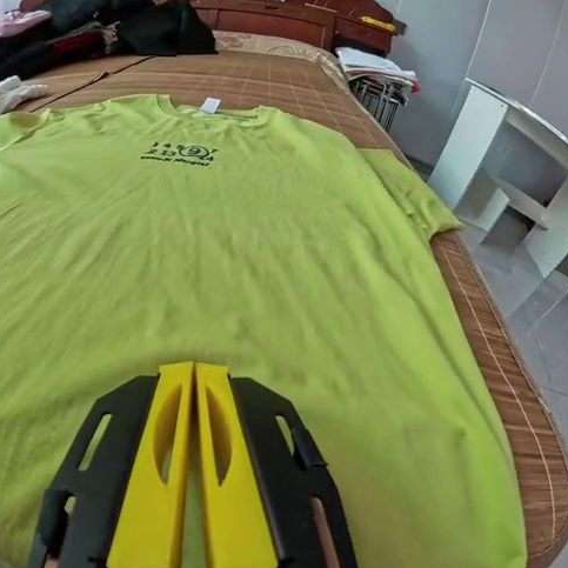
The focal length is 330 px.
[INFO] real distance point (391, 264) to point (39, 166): 48 centimeters
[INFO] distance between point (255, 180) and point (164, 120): 28 centimeters
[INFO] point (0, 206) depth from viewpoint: 31 centimeters
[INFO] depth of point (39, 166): 39 centimeters
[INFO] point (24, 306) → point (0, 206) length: 22 centimeters
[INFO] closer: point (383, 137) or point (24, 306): Point (24, 306)
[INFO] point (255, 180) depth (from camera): 44 centimeters
